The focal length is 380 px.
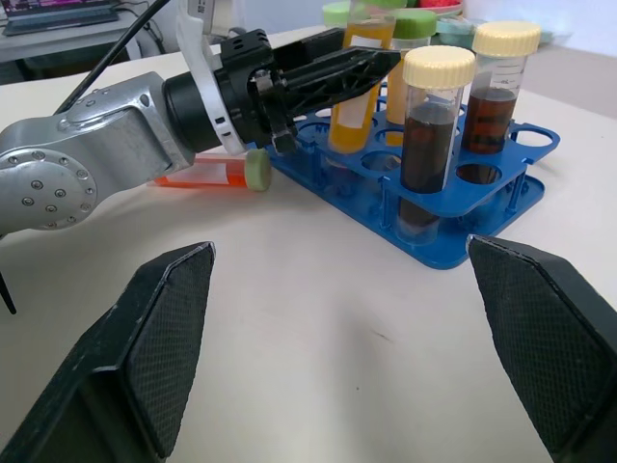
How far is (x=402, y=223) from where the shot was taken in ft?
0.795

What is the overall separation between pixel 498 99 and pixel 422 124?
0.065m

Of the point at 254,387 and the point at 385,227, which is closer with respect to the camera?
the point at 254,387

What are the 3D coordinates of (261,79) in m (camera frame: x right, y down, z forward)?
(-0.023, -0.084, 0.210)

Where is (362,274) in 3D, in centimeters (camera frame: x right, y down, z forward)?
(3.5, 2.6, 23.0)

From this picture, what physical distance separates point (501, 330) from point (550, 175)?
26.3 cm

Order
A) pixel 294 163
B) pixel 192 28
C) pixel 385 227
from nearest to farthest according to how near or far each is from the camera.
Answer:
pixel 192 28, pixel 385 227, pixel 294 163

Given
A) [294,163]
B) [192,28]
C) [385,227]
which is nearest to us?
[192,28]

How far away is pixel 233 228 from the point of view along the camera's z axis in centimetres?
27.6

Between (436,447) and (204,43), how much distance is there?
22.4cm

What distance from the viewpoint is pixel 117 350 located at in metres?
0.057

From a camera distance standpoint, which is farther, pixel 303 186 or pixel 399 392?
pixel 303 186

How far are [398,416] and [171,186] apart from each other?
0.255 metres

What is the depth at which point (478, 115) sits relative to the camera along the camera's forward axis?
0.241 m

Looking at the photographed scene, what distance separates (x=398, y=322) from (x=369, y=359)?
0.027 meters

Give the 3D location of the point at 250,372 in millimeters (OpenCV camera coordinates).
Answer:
(-26, 68, 182)

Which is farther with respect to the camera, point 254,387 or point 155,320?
point 254,387

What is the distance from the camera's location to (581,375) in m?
0.061

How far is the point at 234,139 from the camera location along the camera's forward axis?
0.232 meters

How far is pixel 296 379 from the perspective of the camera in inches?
6.99

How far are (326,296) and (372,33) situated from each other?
0.535 feet

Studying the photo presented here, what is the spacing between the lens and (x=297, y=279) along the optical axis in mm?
231

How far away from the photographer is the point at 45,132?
0.689 ft
